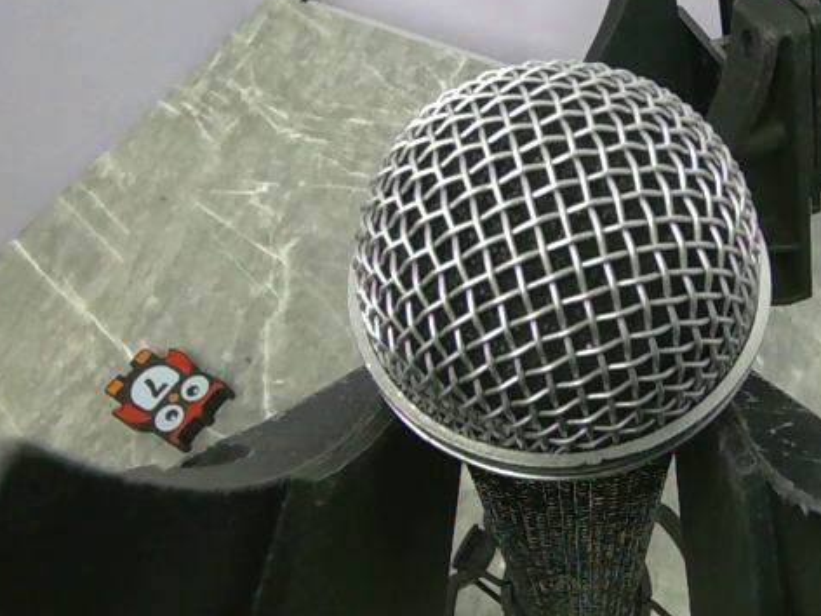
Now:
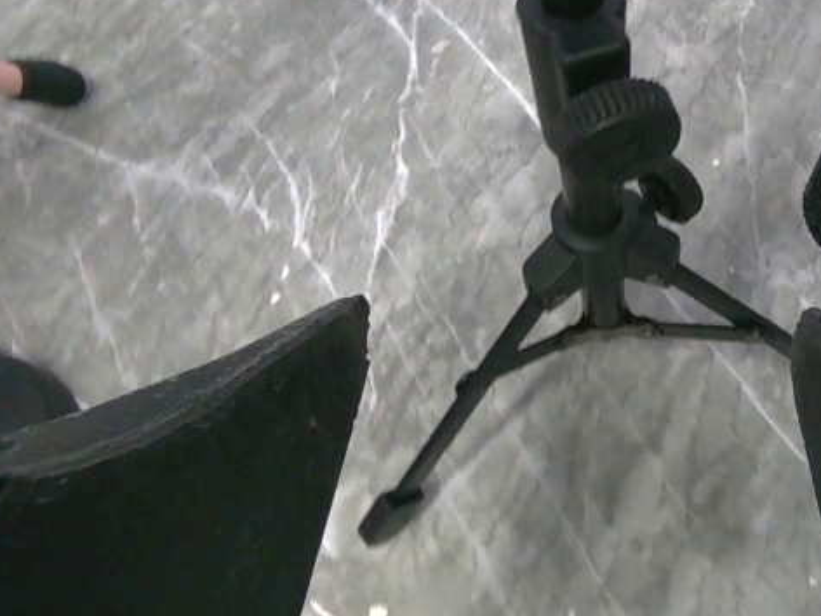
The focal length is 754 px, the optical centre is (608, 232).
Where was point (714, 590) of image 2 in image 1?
out of view
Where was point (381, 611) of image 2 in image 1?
out of view
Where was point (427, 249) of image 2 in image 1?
out of view
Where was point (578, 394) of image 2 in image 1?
out of view
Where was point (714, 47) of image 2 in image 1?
hidden
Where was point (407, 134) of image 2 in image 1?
hidden
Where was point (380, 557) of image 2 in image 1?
out of view
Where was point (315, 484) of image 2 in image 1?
on the gripper
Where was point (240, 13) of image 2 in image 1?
hidden
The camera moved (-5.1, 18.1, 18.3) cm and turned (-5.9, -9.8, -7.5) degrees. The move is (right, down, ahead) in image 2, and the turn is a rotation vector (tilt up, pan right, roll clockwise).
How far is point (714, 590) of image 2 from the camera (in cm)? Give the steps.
In image 1: out of view, so can't triangulate
Depth ≈ 23.3 cm
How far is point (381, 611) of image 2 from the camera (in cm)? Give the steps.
In image 1: out of view, so can't triangulate
Depth ≈ 23.3 cm
